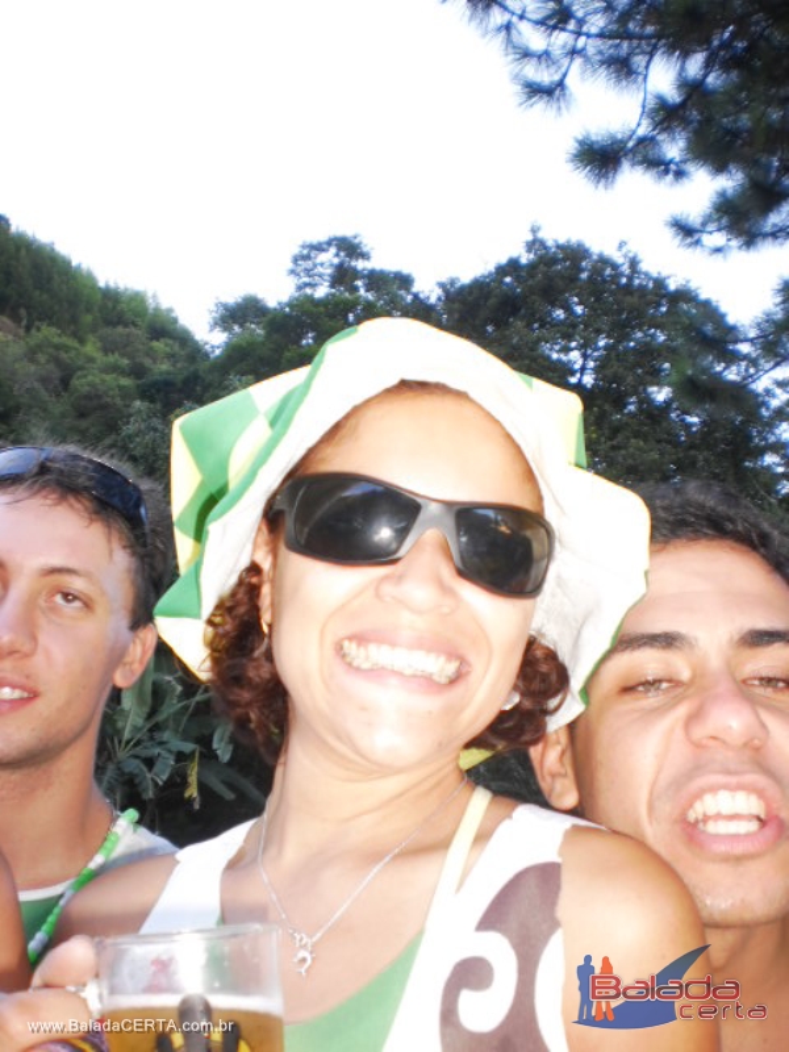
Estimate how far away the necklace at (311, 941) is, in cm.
66.8
